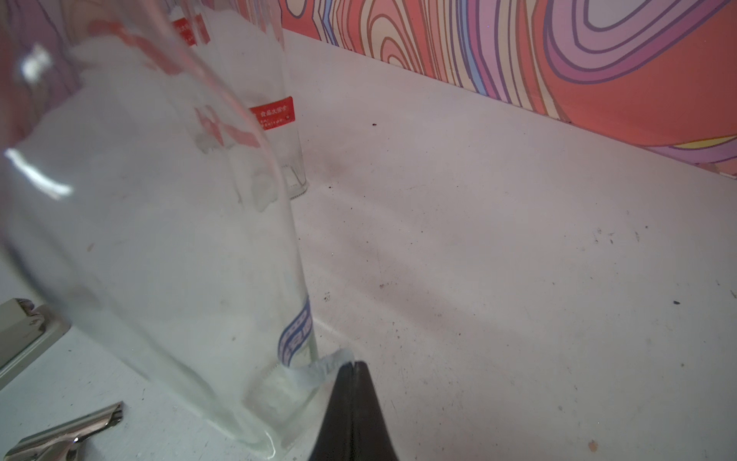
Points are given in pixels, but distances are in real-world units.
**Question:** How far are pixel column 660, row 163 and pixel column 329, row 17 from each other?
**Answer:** 56.4 centimeters

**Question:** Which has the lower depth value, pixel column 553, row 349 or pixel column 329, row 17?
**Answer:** Pixel column 553, row 349

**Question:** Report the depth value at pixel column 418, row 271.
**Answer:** 26.0 centimeters

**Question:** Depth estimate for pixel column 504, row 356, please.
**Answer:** 22.2 centimeters

